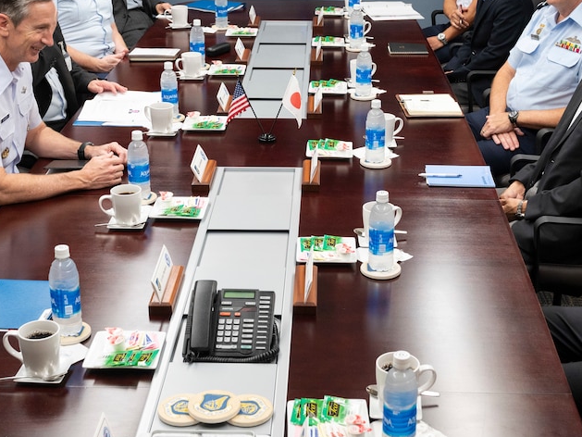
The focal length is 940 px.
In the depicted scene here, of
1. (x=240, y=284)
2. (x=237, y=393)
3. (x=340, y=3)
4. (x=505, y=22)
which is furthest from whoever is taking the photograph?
(x=340, y=3)

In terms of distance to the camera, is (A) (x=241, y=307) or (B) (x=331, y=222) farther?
(B) (x=331, y=222)

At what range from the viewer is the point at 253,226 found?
99.2 inches

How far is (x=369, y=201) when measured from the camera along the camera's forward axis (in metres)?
2.65

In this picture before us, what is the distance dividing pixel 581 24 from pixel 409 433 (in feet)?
8.32

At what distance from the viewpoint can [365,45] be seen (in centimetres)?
441

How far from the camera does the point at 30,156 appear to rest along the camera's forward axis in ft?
11.2

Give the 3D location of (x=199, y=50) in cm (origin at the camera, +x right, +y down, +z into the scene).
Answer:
(-42, -77, 426)

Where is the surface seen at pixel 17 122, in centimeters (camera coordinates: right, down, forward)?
(-89, -31, 306)

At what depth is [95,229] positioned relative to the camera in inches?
98.8

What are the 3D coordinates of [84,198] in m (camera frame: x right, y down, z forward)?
(-0.60, -0.06, 2.73)

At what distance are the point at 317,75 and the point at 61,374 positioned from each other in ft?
7.73

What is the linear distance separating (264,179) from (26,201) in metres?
0.70

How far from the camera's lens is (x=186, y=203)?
8.57 feet

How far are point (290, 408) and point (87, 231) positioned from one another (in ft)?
3.28

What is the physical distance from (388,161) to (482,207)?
1.33 feet

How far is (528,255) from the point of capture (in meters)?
2.96

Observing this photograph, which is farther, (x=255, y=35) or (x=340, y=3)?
(x=340, y=3)

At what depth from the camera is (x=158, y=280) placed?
2.08 m

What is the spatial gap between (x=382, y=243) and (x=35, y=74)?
1.96 metres

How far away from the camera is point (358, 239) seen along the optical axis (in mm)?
2385

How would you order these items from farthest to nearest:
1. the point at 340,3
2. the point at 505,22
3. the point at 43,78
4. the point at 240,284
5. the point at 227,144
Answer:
the point at 340,3 → the point at 505,22 → the point at 43,78 → the point at 227,144 → the point at 240,284

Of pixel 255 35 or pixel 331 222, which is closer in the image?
pixel 331 222
